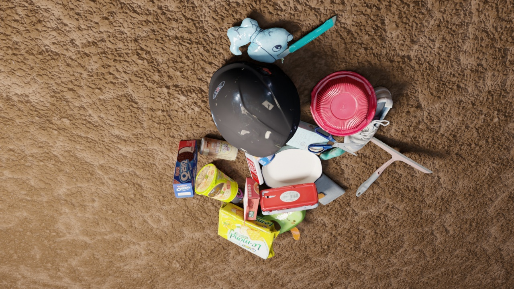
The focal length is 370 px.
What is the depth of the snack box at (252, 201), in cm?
129.7
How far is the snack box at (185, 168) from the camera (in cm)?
112.8
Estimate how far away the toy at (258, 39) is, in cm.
97.8
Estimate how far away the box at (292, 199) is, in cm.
129.3
